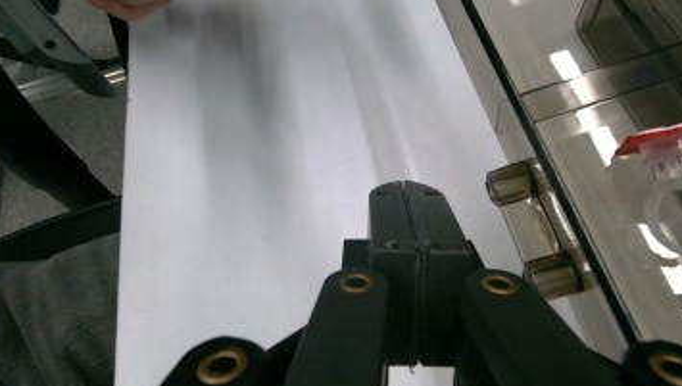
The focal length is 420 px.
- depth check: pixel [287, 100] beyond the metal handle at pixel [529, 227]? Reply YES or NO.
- YES.
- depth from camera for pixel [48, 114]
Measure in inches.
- Maybe 47.7 inches.
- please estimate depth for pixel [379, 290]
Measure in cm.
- 6.8 centimetres from the camera.
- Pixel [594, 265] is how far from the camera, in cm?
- 8.3 centimetres or so.
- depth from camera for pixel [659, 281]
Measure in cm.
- Depth: 16.0 centimetres.
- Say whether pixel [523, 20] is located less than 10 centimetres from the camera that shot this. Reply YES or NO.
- NO.
